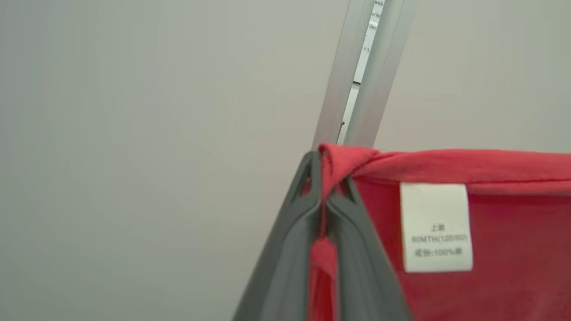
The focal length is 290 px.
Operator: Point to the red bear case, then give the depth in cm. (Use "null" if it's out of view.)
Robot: null
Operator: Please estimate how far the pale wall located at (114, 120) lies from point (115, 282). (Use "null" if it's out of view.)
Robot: 20.6 cm.
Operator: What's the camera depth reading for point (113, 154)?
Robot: 33.8 cm.
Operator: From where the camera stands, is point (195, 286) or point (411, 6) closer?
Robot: Point (411, 6).
